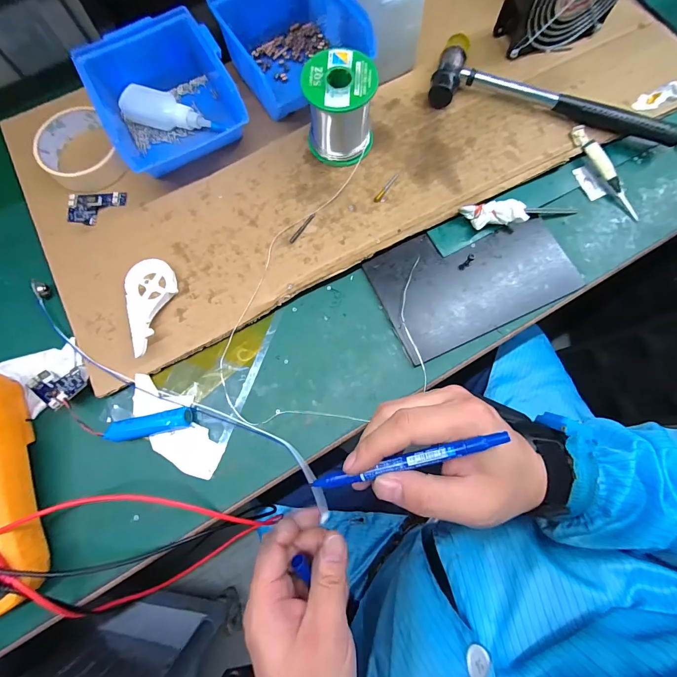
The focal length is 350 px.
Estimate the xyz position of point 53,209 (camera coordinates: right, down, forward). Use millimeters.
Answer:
(-298, -135, 361)

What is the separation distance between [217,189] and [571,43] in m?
0.432

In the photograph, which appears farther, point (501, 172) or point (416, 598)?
point (501, 172)

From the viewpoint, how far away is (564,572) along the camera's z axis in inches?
9.60

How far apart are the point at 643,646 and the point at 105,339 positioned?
0.436m

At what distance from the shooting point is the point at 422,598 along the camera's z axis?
26.9 centimetres

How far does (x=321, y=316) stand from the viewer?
13.32 inches

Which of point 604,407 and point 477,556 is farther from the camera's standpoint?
point 604,407

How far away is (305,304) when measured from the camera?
0.341 metres

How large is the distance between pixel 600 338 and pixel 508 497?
2.563 ft

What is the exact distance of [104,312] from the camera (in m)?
0.329

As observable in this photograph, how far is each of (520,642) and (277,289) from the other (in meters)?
0.323

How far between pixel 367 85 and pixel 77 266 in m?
0.321

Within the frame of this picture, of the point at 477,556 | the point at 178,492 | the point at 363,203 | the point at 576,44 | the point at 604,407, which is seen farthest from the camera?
the point at 604,407

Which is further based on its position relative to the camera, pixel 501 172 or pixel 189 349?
pixel 501 172

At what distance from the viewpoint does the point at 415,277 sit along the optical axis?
339 millimetres

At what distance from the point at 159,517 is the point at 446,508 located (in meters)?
0.244

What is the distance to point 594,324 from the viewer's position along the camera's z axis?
802 mm

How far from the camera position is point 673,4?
16.65 inches

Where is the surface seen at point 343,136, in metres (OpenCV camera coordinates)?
(0.005, -0.201, 0.344)

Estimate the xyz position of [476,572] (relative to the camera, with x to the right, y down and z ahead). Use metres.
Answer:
(0.103, 0.175, 0.258)

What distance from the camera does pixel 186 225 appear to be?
349 mm

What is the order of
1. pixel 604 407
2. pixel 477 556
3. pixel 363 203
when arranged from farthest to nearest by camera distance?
pixel 604 407
pixel 363 203
pixel 477 556
